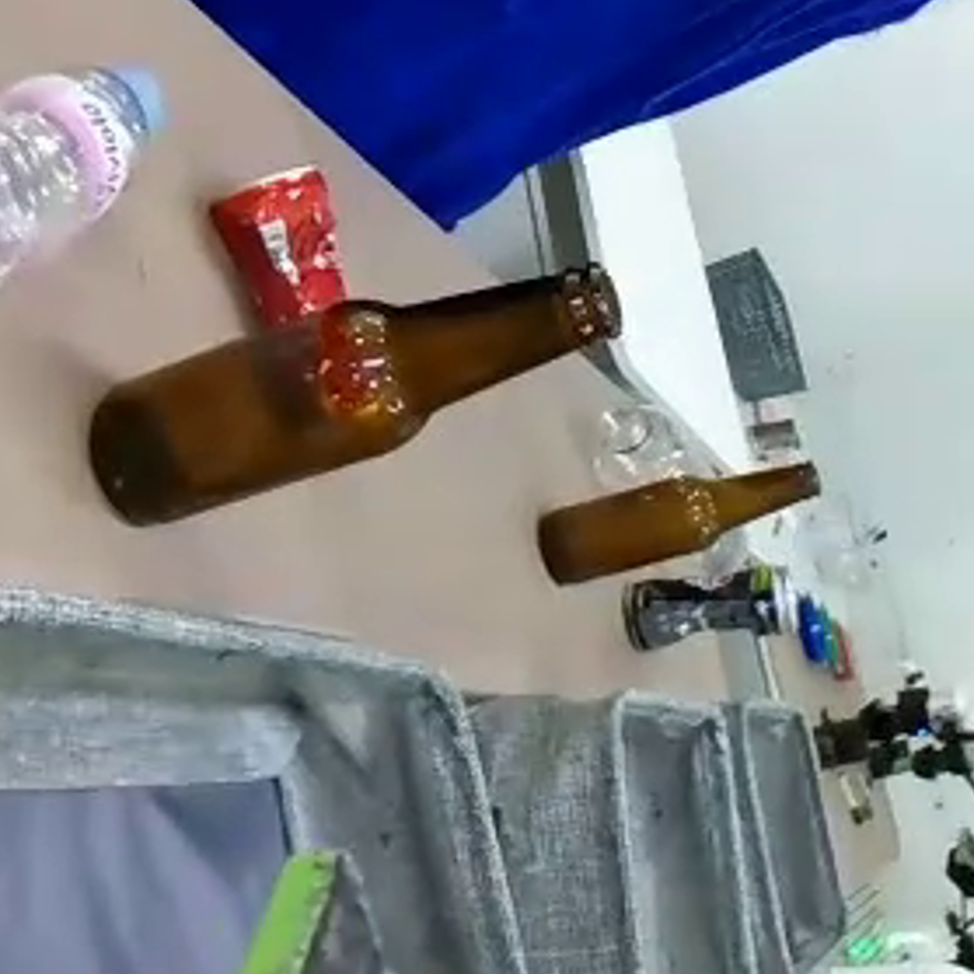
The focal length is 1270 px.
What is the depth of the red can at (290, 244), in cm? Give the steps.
Real span: about 4.7 cm
Opposite edges: (235, 269), (332, 227)
Apparent span = sqrt((332 - 235)^2 + (269 - 227)^2) = 106 px
Depth = focal length * real span / apparent span = 1270 * 4.7 / 106 = 56.3 cm
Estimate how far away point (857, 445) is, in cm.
375.3
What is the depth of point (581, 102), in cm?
79.7
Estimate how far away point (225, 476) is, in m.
0.41
